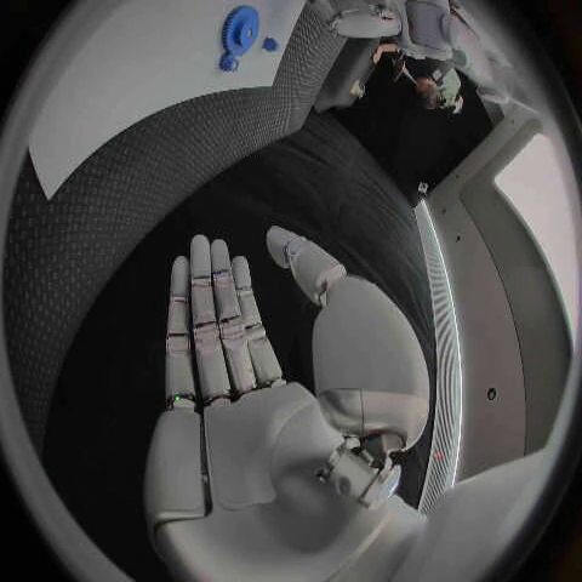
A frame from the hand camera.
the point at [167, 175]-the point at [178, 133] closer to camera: point at [178, 133]
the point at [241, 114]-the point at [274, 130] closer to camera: point at [241, 114]
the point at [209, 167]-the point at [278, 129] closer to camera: point at [209, 167]
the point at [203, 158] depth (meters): 0.22
